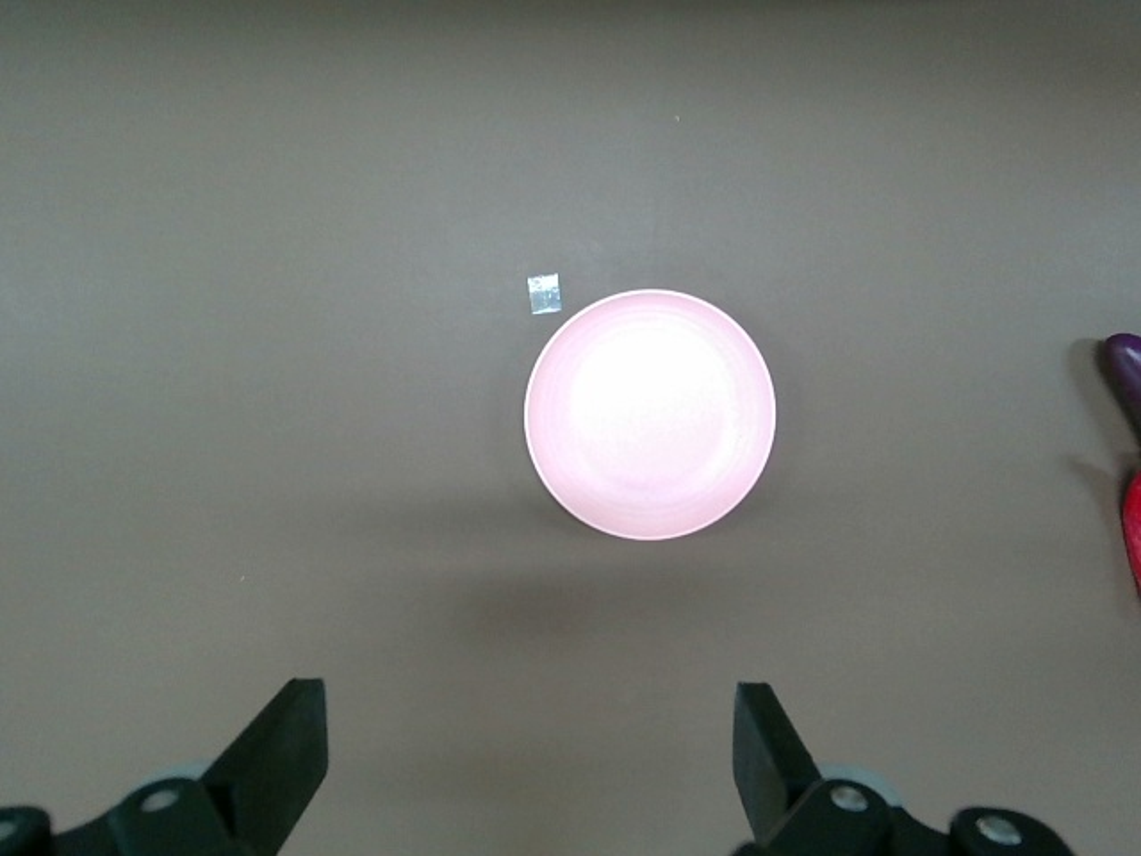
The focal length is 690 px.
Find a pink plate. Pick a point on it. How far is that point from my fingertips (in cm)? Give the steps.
Where the fingertips would meet: at (532, 697), depth ≈ 16.4 cm
Pink plate: at (651, 402), depth ≈ 55.7 cm
Ahead = object depth − fingertip depth = 55.7 − 16.4 = 39.3 cm
Right of the fingertips ≈ 7.1 cm
Down from the fingertips ≈ -8.9 cm
Straight-line distance = √(ahead² + right² + down²) = √(39.3² + 7.1² + (-8.9)²) = 40.9 cm
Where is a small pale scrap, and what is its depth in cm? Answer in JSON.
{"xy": [544, 286], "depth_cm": 55.8}
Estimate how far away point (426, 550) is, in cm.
58.1
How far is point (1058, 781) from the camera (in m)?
0.601
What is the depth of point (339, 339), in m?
0.563
